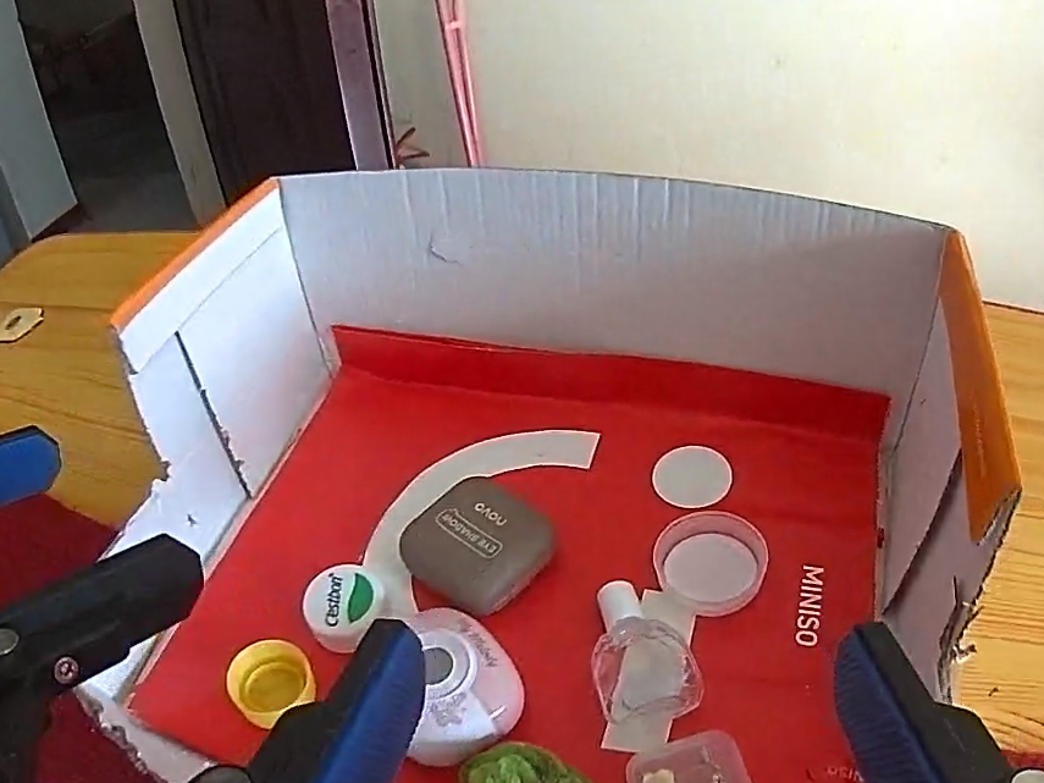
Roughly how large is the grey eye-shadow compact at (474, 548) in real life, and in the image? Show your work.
Real size ≈ 4.8 cm
Edge pixels: (434, 593), (521, 497)
Size in the image = √((521 − 434)² + (593 − 497)²) = 130 px
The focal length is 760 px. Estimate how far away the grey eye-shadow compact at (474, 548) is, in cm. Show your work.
Depth = focal length × real size ÷ size in the image = 760 × 4.8 ÷ 130 = 28.1 cm
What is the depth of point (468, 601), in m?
0.252
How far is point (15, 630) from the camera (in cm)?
9.2
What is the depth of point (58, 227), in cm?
206.2
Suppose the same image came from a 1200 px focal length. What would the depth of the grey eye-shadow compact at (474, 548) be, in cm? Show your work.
Depth = focal length × real size ÷ size in the image = 1200 × 4.8 ÷ 130 = 44.3 cm
